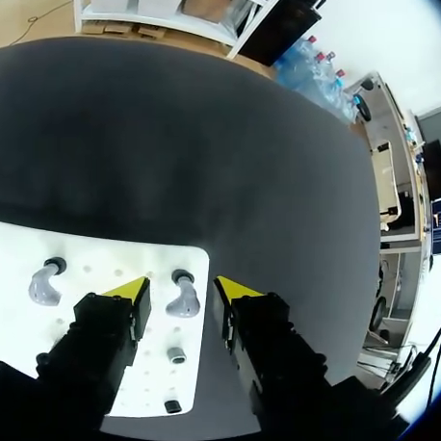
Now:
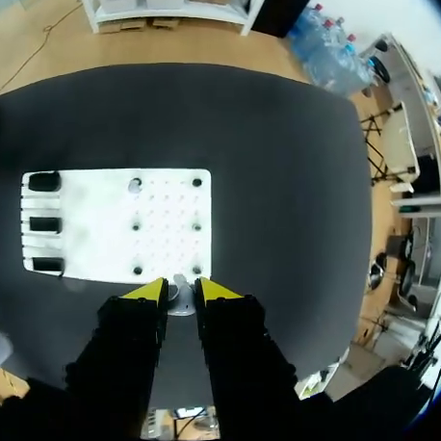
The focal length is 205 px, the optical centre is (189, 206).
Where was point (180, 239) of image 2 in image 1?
[145, 369]
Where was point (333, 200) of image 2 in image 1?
[354, 274]
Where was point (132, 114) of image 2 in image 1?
[70, 114]
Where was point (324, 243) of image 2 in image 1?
[338, 327]
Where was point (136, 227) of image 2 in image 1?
hidden
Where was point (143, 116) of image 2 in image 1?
[90, 120]
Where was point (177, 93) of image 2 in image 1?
[161, 89]
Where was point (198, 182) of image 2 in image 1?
[186, 277]
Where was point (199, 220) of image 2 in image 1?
[182, 341]
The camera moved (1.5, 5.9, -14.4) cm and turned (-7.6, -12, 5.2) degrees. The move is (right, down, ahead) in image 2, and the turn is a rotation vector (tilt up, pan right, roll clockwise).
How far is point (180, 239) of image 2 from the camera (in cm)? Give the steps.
Same point in image 1: (145, 369)
Lens distortion: too large to triangulate
Depth ≈ 27.0 cm
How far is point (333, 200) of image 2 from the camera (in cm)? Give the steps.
Same point in image 1: (354, 274)
Lens distortion: too large to triangulate
Depth ≈ 30.5 cm
